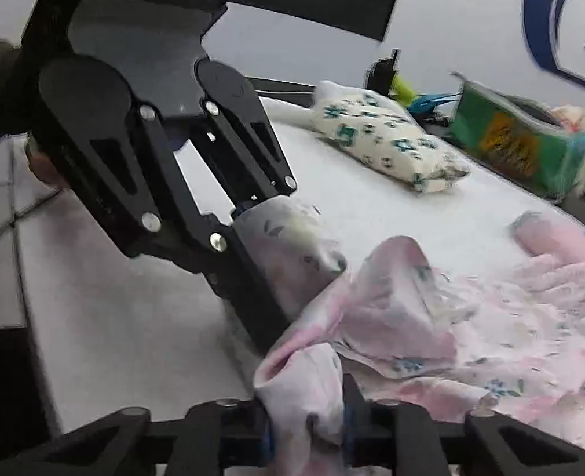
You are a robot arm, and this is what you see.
1. I'd like the distance from the camera to the point at 437,193. In meters, please. Return JSON.
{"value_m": 0.50}
2. I'd like the distance from the camera to the point at 313,64. In meters, please. Return JSON.
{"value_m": 2.48}
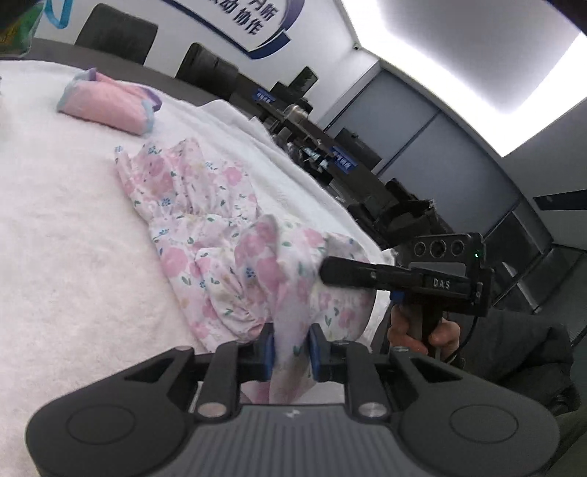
3. I'd like the distance from the camera to the point at 320,164. In meters, please. Return JSON.
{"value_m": 1.06}
4. I'd like the distance from the camera to the point at 75,187. In meters, please. Return JSON.
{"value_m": 0.17}
